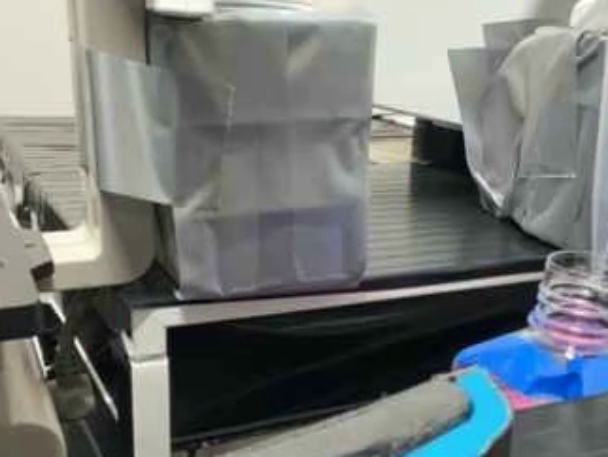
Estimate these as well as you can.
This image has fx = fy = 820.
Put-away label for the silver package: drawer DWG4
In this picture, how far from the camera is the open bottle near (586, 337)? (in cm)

~30.3 centimeters

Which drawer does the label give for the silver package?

Drawer DWG4.

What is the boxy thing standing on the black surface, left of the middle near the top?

It is a block-shaped package wrapped in shiny silver-grey material.

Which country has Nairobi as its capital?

Kenya.

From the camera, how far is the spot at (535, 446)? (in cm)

~23.7 centimeters

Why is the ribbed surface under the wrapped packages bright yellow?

It isn't yellow; it's black.

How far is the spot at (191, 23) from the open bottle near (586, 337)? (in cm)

~18.9 centimeters

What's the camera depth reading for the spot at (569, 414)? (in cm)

~25.6 centimeters

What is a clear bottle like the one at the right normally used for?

Holding drinks or other liquids.

